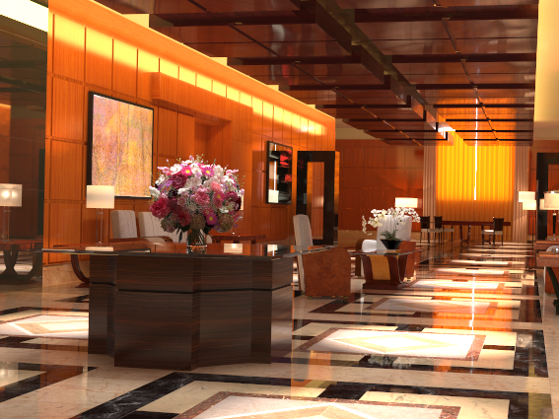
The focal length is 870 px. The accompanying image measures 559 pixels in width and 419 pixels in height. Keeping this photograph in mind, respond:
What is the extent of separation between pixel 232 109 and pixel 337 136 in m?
16.6

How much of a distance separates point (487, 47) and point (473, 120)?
32.3 feet

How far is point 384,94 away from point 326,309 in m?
8.50

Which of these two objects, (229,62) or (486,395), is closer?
(486,395)

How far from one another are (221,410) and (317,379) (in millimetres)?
983

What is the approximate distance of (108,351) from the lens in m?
6.11

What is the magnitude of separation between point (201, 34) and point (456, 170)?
22115mm

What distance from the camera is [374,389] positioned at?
5.00m

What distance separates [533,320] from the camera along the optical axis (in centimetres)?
823

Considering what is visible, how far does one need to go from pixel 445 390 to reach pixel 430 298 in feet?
17.6

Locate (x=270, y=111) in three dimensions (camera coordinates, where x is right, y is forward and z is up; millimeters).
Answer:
(-195, 20373, 2266)

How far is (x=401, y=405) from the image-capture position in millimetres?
4593

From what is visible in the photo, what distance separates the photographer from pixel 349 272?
10003 mm

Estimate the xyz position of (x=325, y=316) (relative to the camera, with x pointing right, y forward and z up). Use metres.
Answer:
(0.45, 8.38, -1.03)

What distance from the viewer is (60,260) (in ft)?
38.1

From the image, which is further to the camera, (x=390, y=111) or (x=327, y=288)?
(x=390, y=111)

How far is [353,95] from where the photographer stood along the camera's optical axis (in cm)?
1704

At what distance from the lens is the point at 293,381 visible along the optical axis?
5252 mm

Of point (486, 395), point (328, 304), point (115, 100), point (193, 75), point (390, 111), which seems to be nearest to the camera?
point (486, 395)

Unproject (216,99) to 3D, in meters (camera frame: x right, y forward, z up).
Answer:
(-1.17, 16.52, 2.07)

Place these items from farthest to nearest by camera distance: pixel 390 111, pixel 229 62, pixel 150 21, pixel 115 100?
pixel 390 111, pixel 229 62, pixel 115 100, pixel 150 21

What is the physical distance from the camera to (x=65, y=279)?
38.8 ft

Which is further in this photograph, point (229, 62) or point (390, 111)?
point (390, 111)
